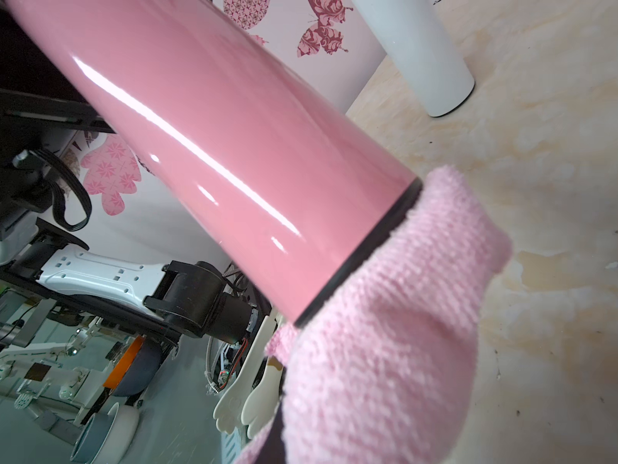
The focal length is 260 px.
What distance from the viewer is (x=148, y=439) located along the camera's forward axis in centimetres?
54.6

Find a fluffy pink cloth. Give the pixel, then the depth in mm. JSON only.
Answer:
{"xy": [383, 341], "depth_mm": 48}

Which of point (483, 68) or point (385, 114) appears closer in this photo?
point (483, 68)

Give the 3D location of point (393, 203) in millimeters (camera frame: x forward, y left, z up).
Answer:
(58, -19, 6)

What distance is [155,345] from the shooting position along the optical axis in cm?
72.3

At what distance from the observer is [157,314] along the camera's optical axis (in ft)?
1.206

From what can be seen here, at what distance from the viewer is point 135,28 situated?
73 millimetres

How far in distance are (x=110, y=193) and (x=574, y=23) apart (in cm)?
81.4

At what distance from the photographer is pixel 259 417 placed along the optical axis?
0.271 metres

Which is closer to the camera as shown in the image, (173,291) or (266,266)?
(266,266)

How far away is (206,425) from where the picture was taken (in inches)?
16.00

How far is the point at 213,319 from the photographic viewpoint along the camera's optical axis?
1.241 feet

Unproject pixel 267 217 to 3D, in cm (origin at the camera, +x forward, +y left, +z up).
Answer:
(6.3, 1.0, 0.3)

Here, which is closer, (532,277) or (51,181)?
(532,277)

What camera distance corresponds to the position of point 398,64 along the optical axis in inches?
12.60

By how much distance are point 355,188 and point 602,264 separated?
0.632 feet

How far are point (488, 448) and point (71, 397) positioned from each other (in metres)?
1.344

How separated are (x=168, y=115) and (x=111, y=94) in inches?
0.84
